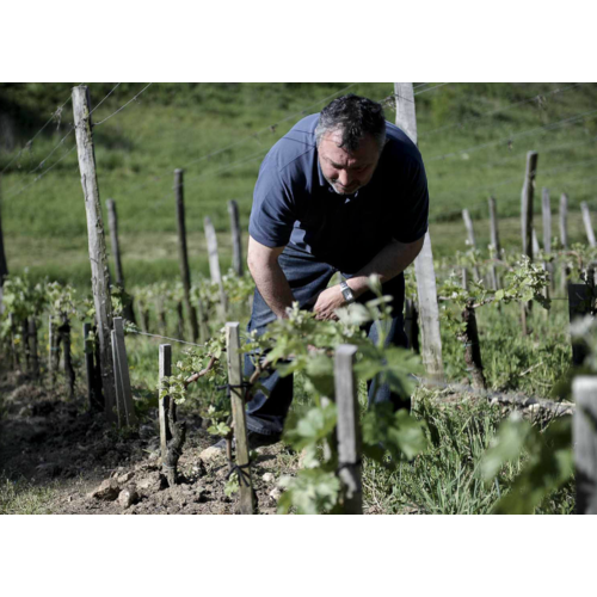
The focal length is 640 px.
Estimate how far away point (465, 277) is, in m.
6.828
